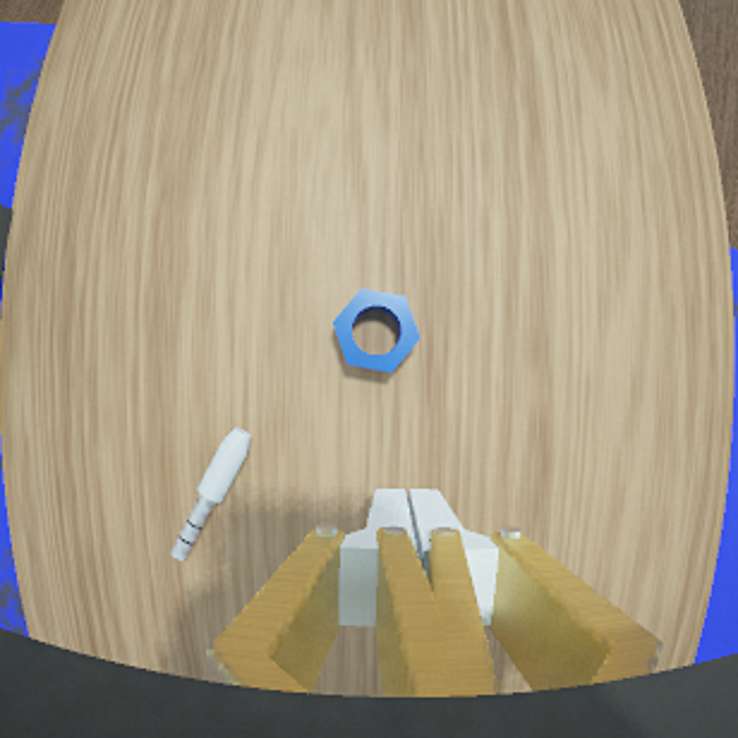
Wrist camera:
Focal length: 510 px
Q1. What move in the gripper's own frame would carry the fingertips to the nut? I need it in metres. Round it. Number only. Count right and down and forward as positive.
A1. (-0.01, -0.07, 0.01)

Q2. In which lateral direction, left or right, does the spot at (554, 434) sit relative to the gripper?
A2. right

Q3. Required end-effector translation to the spot at (497, 432)? I need it in metres. Round it. Number only. Count right and down and forward as positive.
A3. (0.03, -0.02, 0.02)

Q4. Give the along-axis distance from the fingertip plane to the plug. I need it in metres. Round it. Number only.
A4. 0.01

Q5. Please tell me how far I should go up or down in the end effector's frame to center on the spot at (554, 434). I need it in metres. Round it. Number only. Positive means down.
A5. -0.02

Q6. Side offset from my fingertips to the plug? I need it in metres. Round it. Number only. Count right as positive.
A6. -0.07

